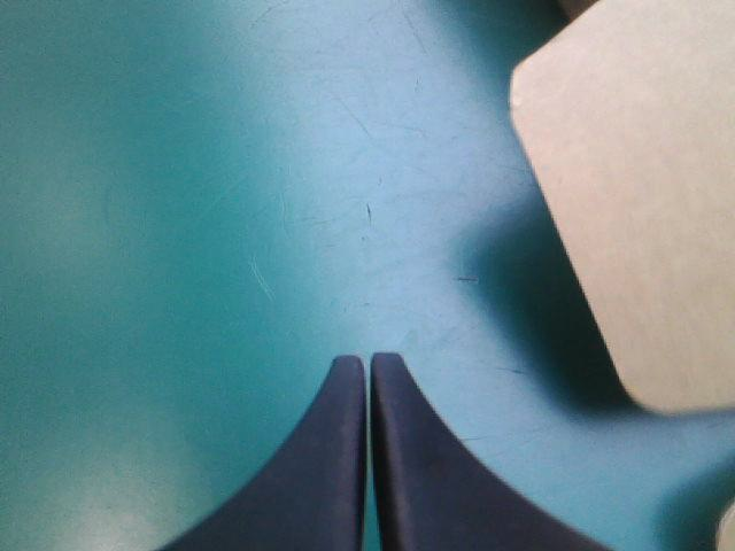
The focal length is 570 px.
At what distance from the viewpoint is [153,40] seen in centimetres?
28.1

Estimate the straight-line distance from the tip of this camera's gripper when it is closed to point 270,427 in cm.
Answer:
11.1

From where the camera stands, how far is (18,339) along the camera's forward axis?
230mm

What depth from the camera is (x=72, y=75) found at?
27.5 centimetres

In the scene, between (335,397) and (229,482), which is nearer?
(335,397)

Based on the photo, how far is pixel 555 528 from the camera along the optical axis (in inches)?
2.41

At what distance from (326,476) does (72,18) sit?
0.958 feet

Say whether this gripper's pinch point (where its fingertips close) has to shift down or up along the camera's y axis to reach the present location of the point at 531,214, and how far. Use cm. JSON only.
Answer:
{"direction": "up", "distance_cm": 4.6}

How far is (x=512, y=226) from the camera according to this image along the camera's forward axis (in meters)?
0.245

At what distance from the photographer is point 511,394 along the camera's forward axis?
221 millimetres

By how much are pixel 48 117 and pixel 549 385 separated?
25.0 centimetres

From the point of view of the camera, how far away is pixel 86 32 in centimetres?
28.3

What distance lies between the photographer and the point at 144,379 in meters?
0.224

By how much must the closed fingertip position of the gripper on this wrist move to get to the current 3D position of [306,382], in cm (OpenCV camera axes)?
(-2.4, 2.2, 10.3)

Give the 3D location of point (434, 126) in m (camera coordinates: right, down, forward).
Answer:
(0.033, -0.056, 0.262)

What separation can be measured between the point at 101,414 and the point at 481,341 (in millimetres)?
150

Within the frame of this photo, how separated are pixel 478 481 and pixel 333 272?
0.169 meters

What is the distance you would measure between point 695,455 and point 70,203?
0.271 m

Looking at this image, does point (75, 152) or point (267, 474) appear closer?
point (267, 474)

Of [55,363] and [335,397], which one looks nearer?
[335,397]

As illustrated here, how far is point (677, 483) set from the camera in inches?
8.24

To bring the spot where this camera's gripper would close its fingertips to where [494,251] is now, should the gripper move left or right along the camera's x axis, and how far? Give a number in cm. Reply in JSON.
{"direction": "right", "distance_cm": 5.4}

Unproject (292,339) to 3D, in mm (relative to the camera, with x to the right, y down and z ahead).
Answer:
(-28, 37, 229)

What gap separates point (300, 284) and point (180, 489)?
0.290 ft

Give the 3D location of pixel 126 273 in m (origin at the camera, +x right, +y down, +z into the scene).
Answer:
(-0.099, 0.011, 0.239)
